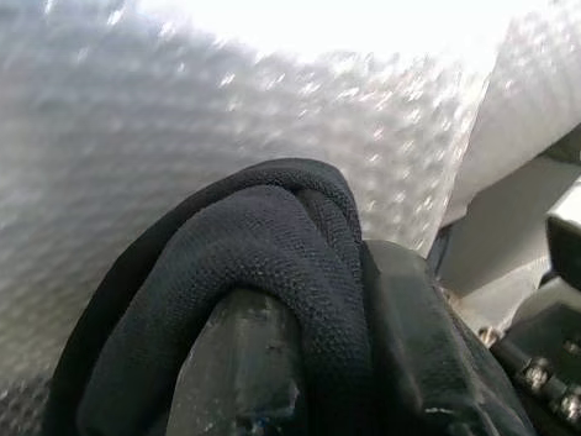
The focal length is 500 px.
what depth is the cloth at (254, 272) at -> Depth: 7.0 cm.
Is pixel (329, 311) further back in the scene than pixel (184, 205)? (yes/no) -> no
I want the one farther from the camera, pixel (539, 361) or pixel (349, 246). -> pixel (539, 361)
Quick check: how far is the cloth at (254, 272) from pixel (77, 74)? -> Roughly 6.3 cm in a straight line.
